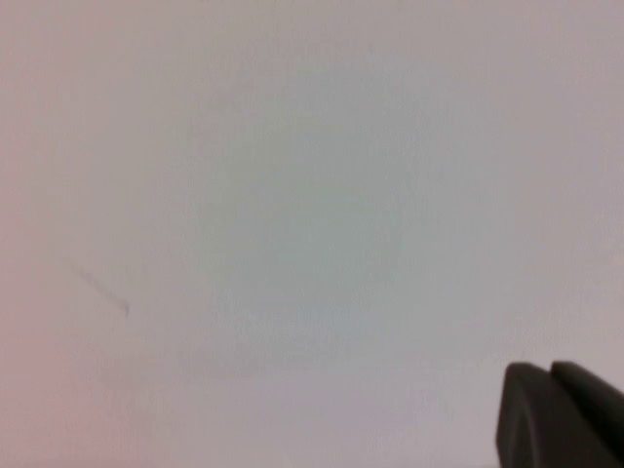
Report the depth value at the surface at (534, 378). 105 millimeters
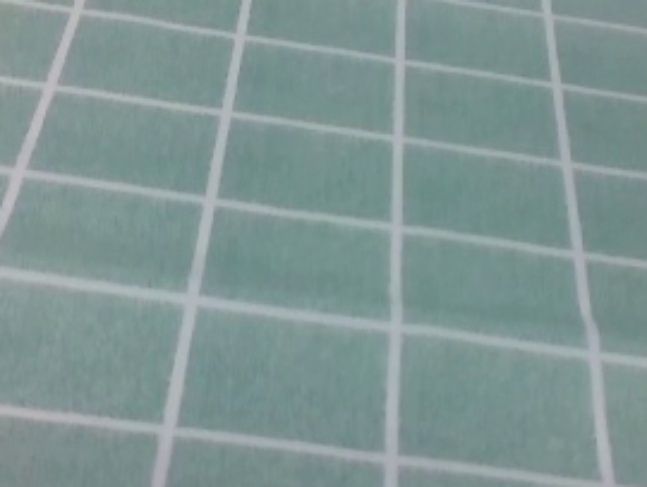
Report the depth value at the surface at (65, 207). 416 millimeters
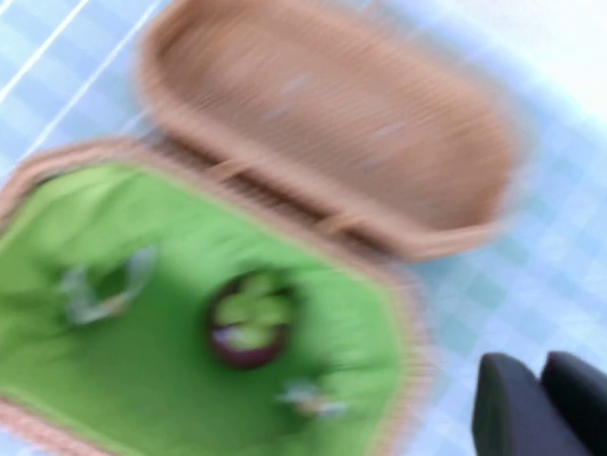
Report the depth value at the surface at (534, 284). 494 millimeters
